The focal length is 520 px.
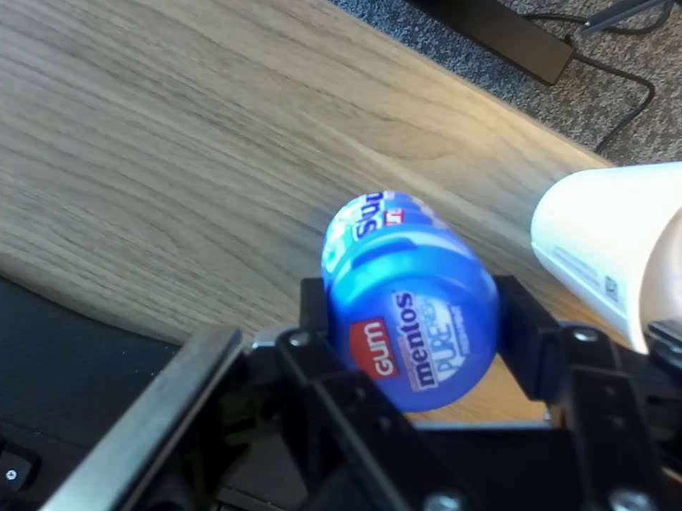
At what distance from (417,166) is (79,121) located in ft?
0.548

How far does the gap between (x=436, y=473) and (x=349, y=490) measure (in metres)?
0.016

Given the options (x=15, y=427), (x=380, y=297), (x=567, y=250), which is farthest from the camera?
(x=15, y=427)

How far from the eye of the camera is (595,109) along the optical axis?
38.70 inches

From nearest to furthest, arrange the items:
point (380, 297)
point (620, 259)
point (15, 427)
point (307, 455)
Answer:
point (307, 455) < point (380, 297) < point (620, 259) < point (15, 427)

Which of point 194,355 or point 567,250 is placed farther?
point 567,250

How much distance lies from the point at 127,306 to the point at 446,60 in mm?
840

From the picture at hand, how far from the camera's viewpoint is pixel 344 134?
0.256 m

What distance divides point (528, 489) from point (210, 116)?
21.9 centimetres

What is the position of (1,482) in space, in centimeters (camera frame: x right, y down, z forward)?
(-16.6, 11.1, 24.9)

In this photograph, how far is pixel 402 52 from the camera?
0.250 metres

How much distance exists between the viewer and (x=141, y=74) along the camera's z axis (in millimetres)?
246

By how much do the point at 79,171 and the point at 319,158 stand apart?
0.393 feet

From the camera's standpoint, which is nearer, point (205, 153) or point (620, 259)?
point (620, 259)

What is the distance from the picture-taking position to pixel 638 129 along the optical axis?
0.994 metres

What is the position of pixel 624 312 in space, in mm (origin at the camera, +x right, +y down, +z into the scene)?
(93, 19, 175)

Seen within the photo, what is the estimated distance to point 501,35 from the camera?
0.882 meters

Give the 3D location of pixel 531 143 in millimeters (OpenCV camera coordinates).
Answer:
(94, -56, 261)

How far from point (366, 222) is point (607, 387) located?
0.304 ft

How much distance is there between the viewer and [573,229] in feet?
0.710

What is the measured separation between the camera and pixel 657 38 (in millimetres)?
964

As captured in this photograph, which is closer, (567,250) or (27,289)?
(567,250)

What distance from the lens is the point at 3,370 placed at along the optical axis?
24.9 cm
